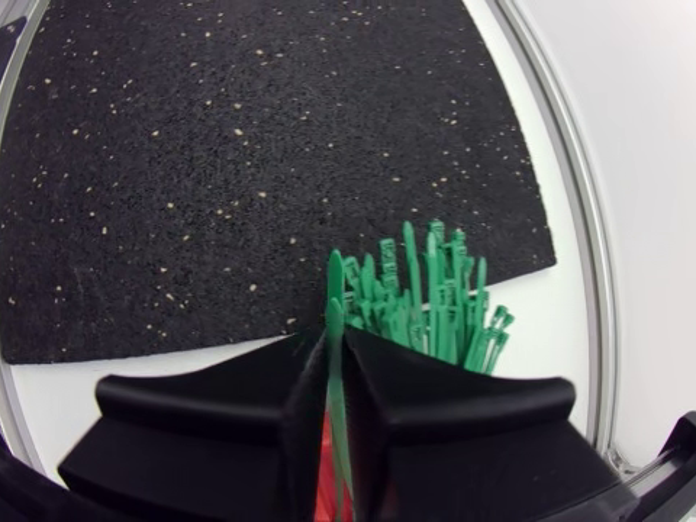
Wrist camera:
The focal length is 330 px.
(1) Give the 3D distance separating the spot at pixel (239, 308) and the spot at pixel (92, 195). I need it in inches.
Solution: 6.1 inches
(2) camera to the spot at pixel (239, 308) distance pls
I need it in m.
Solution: 0.233 meters
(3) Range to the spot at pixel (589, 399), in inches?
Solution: 14.3 inches
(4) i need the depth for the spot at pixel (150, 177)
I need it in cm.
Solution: 22.0 centimeters
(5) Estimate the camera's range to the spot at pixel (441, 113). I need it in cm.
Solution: 30.8 centimeters
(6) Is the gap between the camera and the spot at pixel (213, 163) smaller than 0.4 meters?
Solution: Yes
